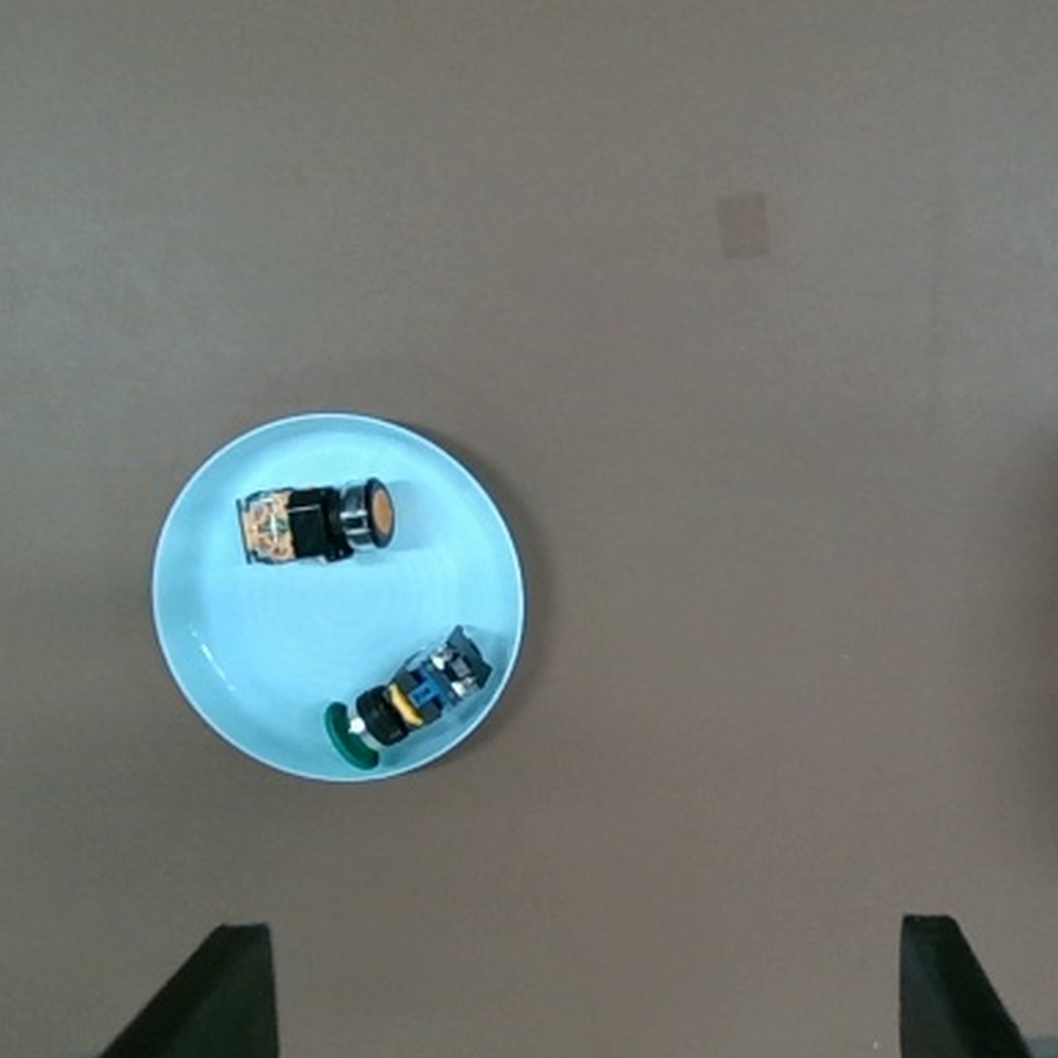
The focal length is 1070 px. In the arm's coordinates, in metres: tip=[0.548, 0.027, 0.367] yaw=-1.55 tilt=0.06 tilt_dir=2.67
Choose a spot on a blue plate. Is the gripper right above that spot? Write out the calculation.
Blue plate: at (264, 642)
Going straight down, the gripper lands at: (660, 557)
Offset right in the picture ~ -0.206 m
Offset up in the picture ~ -0.040 m
Picture right, in the arm's axes = (cos(yaw), sin(yaw)) = (cos(-1.55), sin(-1.55)) = (0.021, -1.000)
Picture up, in the arm's axes = (-sin(yaw), cos(yaw)) = (1.000, 0.021)
Move = offset right * picture right + offset up * picture up = -0.206 * (0.021, -1.000) + (-0.040) * (1.000, 0.021) = (-0.044, 0.205) m
Goal = tip + move = (0.548, 0.027) + (-0.044, 0.205) = (0.504, 0.232) m
Distance to move = sqrt((-0.044)**2 + 0.205**2) = 0.210 m
Lined up (within 0.02 m)? 0.210 >= 0.02, so no
